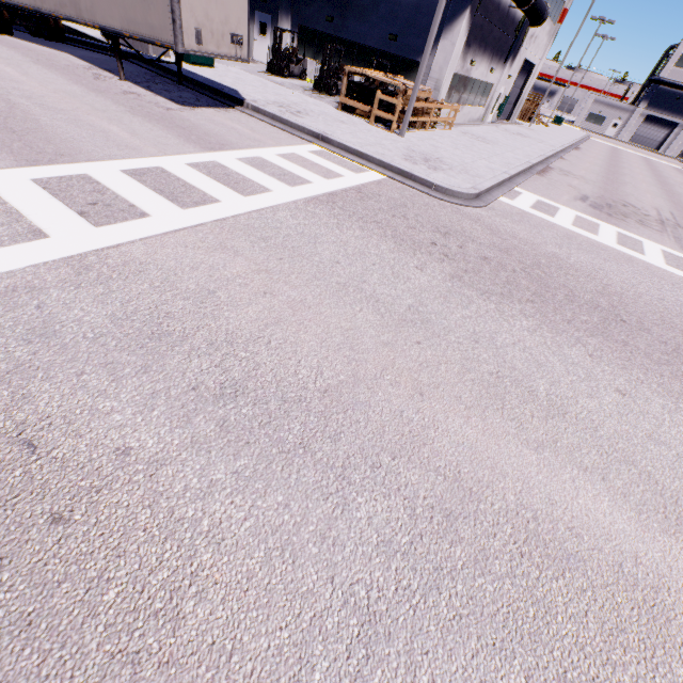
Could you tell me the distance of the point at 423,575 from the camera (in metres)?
2.56

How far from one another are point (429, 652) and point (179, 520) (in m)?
1.91

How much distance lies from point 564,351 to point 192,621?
223 inches

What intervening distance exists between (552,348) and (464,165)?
398 inches

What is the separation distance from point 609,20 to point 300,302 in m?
53.4

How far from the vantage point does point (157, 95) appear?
11.2 m

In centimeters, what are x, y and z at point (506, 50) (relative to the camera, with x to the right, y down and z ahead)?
(1138, -2006, 2356)

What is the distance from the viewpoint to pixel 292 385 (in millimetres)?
3609

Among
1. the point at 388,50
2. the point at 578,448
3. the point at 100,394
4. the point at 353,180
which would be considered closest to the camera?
the point at 100,394

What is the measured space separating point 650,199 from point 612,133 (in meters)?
62.8

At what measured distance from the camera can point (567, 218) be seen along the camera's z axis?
11.6 metres

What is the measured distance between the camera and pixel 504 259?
24.7ft

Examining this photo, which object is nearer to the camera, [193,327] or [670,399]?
[193,327]

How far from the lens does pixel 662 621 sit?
2709 mm

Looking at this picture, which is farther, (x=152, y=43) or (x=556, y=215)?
(x=556, y=215)

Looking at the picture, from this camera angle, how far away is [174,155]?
767 cm

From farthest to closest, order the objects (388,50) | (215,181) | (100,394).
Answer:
(388,50), (215,181), (100,394)

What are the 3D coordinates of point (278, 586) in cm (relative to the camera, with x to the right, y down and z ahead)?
(-43, 166, 231)

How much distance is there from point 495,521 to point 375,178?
9.30 m

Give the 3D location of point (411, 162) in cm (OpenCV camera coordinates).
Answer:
(229, -586, 1120)

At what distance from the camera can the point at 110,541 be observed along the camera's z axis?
229cm

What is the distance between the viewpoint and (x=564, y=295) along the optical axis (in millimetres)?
6883

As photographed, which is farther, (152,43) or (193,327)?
(152,43)
